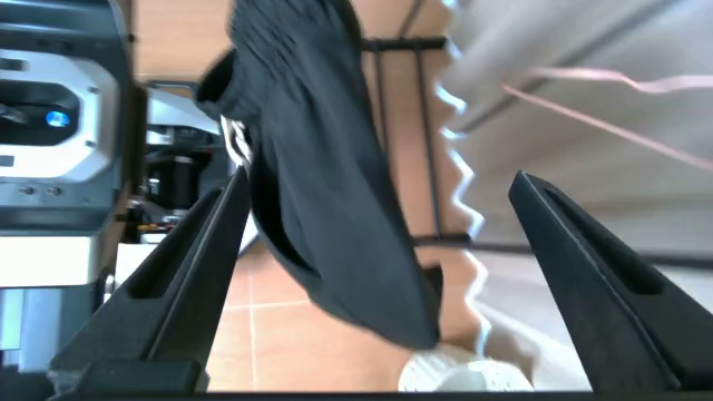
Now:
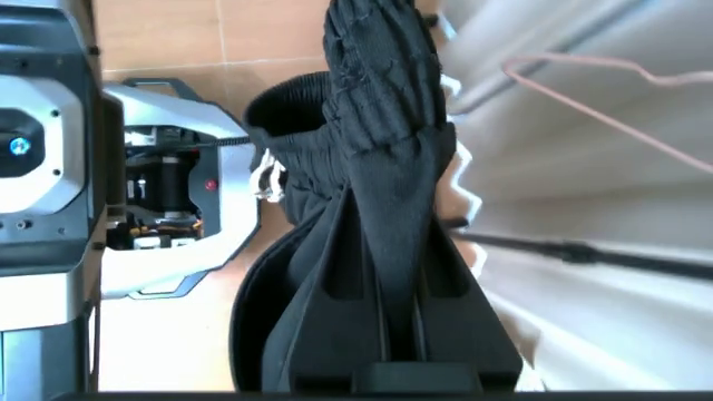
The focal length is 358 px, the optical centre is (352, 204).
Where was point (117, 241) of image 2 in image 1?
[126, 236]
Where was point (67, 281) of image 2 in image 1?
[90, 243]
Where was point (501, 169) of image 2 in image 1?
[502, 182]
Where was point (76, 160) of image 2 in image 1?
[107, 135]
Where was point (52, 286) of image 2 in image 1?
[76, 248]
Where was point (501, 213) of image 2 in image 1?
[501, 225]
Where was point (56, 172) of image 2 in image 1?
[88, 143]
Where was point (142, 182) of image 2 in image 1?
[154, 180]
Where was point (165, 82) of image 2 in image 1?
[184, 86]
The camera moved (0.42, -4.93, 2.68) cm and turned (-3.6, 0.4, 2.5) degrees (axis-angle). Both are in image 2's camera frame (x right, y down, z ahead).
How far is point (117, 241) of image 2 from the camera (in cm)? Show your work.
Same point in image 1: (126, 236)
Lens distortion: small
Without the rotation = (126, 236) rotated by (3.6, -0.4, -2.5) degrees = (125, 223)
Disparity in y = 223 − 241 = -18 px
Pixels from centre = 223 − 204 = 19 px
Depth = (focal length × move down − pixels from centre × move ahead) / disparity = (358 × (-4.93) − 19 × 2.68) / (-18) = (-1764.94 − 50.92) / (-18) = -1815.86 / (-18) = 100.9 cm
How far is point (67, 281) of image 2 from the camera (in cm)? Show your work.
Same point in image 1: (90, 243)
Lens distortion: small
Without the rotation = (90, 243) rotated by (3.6, -0.4, -2.5) degrees = (89, 232)
Disparity in y = 232 − 281 = -49 px
Pixels from centre = 232 − 204 = 28 px
Depth = (focal length × move down − pixels from centre × move ahead) / disparity = (358 × (-4.93) − 28 × 2.68) / (-49) = (-1764.94 − 75.04) / (-49) = -1839.98 / (-49) = 37.6 cm
